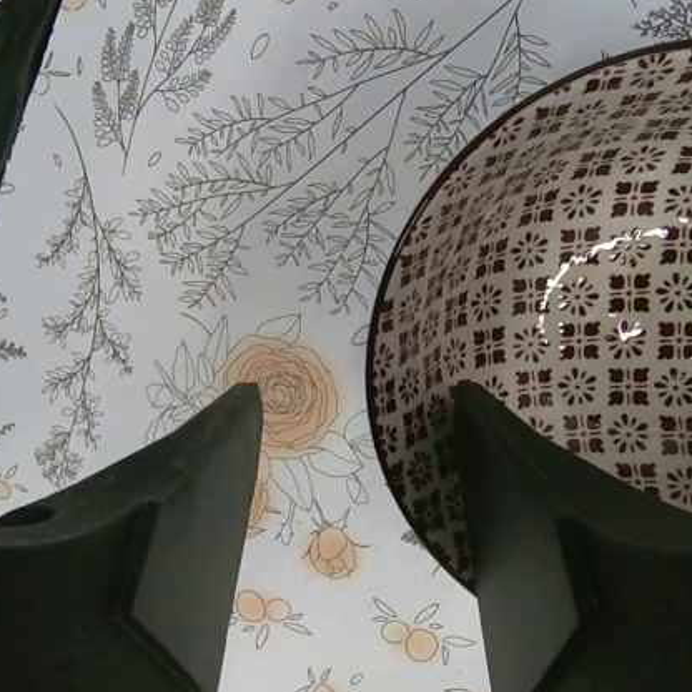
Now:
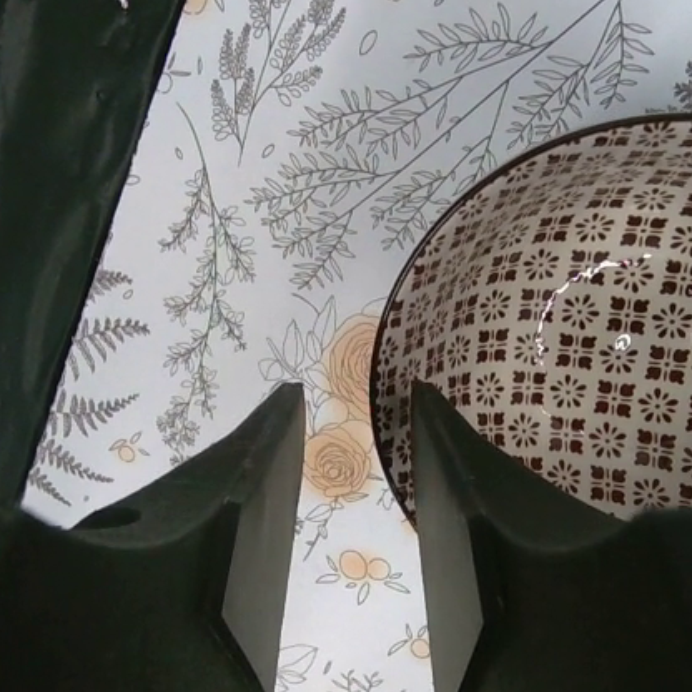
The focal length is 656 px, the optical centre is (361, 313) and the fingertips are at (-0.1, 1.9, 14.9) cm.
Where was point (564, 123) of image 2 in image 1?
[463, 135]
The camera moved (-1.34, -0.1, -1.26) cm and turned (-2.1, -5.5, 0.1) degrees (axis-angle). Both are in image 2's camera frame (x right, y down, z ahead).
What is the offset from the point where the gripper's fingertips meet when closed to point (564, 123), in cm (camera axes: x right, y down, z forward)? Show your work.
Match in image 1: (463, 135)
Lens distortion: small
Corrected for the turn = (463, 135) rotated by (2.1, 5.5, -0.1) degrees = (530, 105)
Disparity in x = 530 - 564 = -34 px
Pixels from centre = 530 - 361 = 169 px
Depth = (focal length × move right - pixels from centre × move ahead) / disparity = (656 × (-1.34) - 169 × (-1.26)) / (-34) = (-879.04 - (-212.94)) / (-34) = -666.1 / (-34) = 19.6 cm
Right of the camera = (x - centre x) × depth / focal length = (564 - 361) × 19.6 / 656 = 6.1 cm
Down from the camera = (y - centre y) × depth / focal length = (123 - 313) × 19.6 / 656 = -5.7 cm
Offset = (right, down, depth) - fingertips = (6.1, -5.7, 19.6) - (-0.1, 1.9, 14.9) = (6.2, -7.6, 4.7) cm
Between the fingers? no
